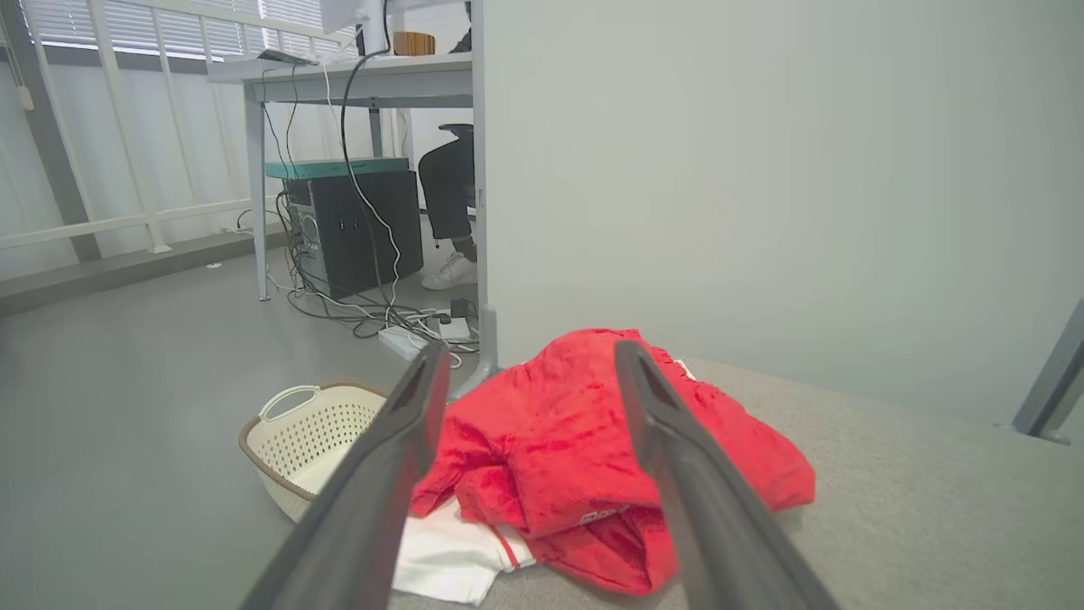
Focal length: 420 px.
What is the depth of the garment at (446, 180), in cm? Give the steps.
True span ≈ 37.3 cm
Edges: (446, 144), (446, 238)
Span in pixels = 238 - 144 = 94 px
Distance = focal length · true span / span in pixels = 420 · 37.3 / 94 = 166.7 cm
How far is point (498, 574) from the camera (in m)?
0.251
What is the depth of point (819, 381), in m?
0.709
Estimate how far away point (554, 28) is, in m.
0.704
